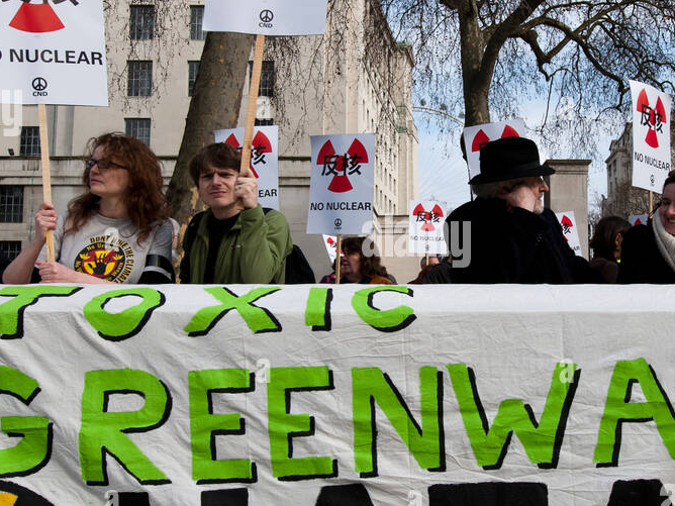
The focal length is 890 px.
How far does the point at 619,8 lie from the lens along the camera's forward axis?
50.9ft

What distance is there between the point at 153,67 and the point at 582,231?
28553 millimetres

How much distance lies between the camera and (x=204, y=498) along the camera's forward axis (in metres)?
3.01

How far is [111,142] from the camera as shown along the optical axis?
411 centimetres

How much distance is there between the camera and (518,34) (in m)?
16.9

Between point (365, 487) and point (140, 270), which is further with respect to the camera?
point (140, 270)

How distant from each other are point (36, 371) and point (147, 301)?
43 cm

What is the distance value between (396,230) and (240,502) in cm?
3080

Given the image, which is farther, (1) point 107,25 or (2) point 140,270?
(1) point 107,25

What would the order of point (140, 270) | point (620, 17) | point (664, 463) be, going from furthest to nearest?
point (620, 17) > point (140, 270) > point (664, 463)

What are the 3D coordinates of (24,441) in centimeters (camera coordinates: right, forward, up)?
(-105, 307, -64)

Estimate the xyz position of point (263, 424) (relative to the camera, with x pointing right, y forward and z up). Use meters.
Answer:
(-0.25, 3.03, -0.59)

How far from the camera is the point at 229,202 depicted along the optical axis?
4.01 m

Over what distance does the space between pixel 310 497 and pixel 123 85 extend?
142 ft

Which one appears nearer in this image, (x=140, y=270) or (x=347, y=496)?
(x=347, y=496)

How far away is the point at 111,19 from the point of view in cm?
1504

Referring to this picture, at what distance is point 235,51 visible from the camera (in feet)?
34.8

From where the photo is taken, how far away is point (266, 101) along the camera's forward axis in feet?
125

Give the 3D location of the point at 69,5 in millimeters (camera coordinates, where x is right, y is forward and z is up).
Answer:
(-1266, 4403, 1173)

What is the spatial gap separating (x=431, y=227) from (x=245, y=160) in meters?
12.5

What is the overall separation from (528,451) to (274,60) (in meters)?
11.6

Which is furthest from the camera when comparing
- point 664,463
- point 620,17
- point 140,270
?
point 620,17

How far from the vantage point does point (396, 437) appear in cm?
300
